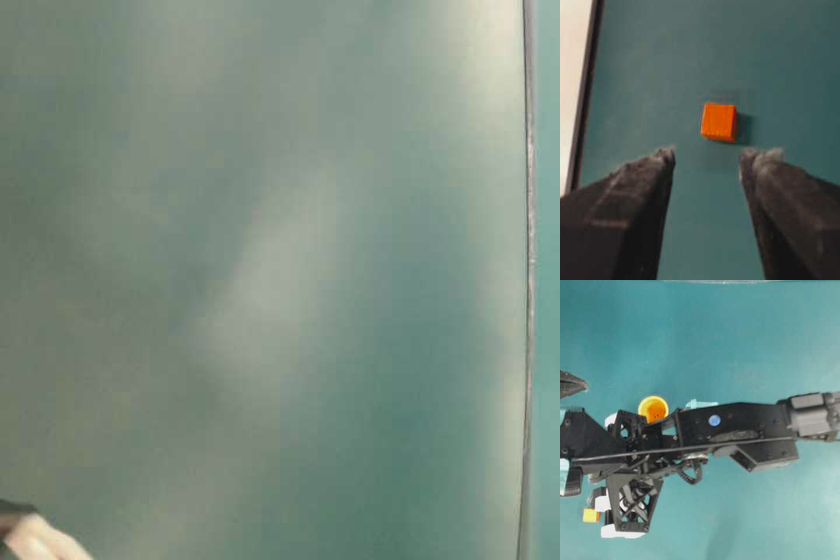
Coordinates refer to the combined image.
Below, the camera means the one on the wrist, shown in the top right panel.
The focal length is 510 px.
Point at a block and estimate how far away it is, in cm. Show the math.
Location: (718, 121)
Edges: (717, 140), (720, 105)
Apparent span = sqrt((720 - 717)**2 + (140 - 105)**2) = 35 px
Real span ~ 2.9 cm
Depth = focal length * real span / apparent span = 510 * 2.9 / 35 = 42.3 cm
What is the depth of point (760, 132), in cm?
41.1
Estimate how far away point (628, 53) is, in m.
0.45
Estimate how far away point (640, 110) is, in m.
0.44
